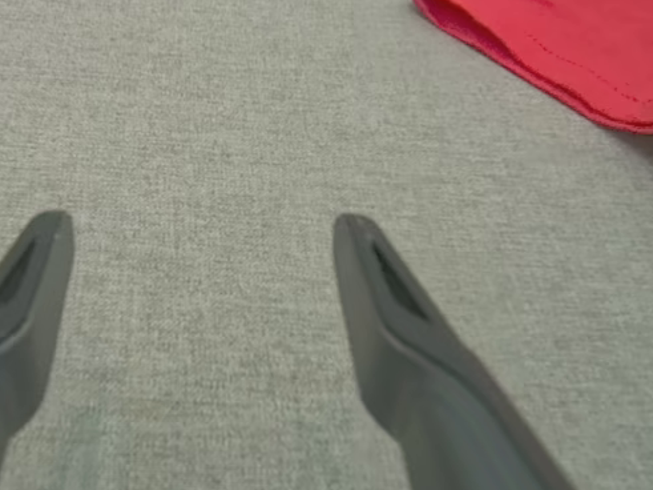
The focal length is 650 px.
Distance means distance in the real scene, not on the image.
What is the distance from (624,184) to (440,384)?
16.7cm

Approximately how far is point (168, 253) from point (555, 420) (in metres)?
0.098

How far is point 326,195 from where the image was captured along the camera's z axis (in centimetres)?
18.8

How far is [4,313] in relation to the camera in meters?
0.076

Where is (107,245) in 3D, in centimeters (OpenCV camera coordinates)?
(-5.5, 0.0, 15.8)

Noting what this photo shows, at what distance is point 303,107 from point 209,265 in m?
0.072

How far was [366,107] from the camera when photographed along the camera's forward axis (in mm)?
217

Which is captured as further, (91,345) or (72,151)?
(72,151)

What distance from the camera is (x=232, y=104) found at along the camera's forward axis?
20.2cm

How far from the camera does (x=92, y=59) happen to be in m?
0.198

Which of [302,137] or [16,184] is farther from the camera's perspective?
[302,137]

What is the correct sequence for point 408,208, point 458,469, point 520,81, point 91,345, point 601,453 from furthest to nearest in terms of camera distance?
1. point 520,81
2. point 408,208
3. point 601,453
4. point 91,345
5. point 458,469

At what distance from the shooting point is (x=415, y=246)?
184mm

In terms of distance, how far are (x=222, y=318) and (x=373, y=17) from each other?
0.492 ft

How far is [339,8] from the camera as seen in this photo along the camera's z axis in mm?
252

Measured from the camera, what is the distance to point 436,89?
0.231m

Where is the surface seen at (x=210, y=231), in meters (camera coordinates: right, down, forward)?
(-0.030, -0.004, 0.169)

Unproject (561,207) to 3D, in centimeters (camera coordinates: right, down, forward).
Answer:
(6.8, -1.2, 20.8)

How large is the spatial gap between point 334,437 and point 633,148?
0.151 m

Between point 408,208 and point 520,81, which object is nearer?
point 408,208

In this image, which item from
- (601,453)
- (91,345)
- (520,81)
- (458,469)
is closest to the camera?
(458,469)

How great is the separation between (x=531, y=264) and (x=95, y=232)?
118mm

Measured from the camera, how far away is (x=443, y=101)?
228 mm
